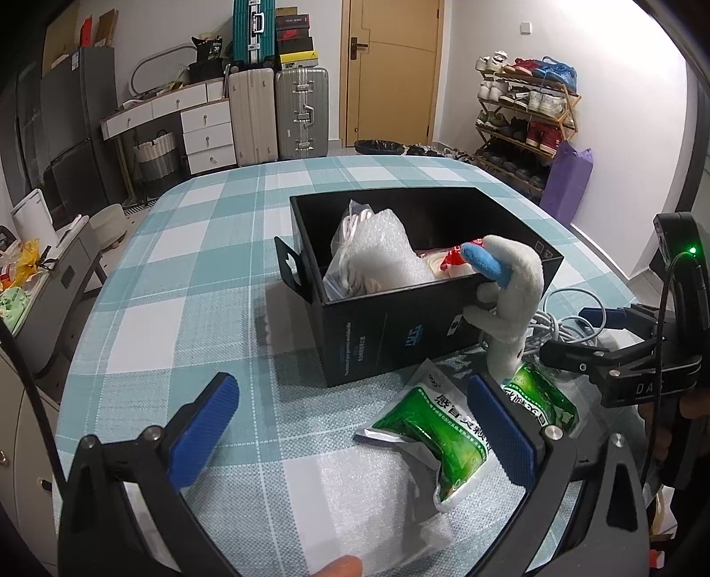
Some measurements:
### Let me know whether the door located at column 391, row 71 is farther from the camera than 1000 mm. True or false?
True

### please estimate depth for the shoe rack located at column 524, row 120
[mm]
1159 mm

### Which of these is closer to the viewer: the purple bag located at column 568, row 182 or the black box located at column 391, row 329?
The black box

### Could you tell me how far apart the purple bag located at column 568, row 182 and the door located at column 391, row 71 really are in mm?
1750 mm

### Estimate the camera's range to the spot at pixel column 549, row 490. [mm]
41 mm

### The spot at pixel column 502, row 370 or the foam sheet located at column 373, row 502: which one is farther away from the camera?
The spot at pixel column 502, row 370

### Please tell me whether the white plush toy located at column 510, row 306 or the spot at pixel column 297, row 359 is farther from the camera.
The spot at pixel column 297, row 359

